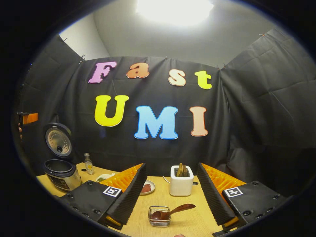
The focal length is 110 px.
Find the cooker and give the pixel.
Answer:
[61, 176]

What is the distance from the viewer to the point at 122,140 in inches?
33.60

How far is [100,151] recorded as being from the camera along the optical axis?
815 millimetres

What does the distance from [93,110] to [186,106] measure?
873 millimetres

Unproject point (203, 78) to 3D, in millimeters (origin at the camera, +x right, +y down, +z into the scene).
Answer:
(497, -519, 1035)

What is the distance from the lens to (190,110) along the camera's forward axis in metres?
0.924

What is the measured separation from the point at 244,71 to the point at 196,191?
1215 millimetres

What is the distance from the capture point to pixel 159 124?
880mm

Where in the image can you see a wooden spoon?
(177, 208)

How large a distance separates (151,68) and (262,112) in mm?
1120

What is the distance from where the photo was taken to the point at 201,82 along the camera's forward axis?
101.8 centimetres

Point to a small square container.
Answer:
(159, 217)

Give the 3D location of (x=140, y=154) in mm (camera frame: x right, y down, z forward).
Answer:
(-153, 336, 836)

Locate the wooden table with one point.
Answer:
(188, 223)

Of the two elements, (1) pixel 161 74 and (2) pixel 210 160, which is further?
(1) pixel 161 74

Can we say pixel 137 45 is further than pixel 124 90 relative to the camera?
Yes

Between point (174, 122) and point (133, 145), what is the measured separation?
401 mm

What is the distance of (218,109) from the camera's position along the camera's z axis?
3.018 feet

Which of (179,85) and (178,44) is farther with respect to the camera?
(178,44)

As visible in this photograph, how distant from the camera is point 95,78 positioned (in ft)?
3.050

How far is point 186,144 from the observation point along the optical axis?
84.8cm

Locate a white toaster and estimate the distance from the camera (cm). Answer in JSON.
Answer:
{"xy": [182, 185], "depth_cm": 41.7}

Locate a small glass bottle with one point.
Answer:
[87, 163]
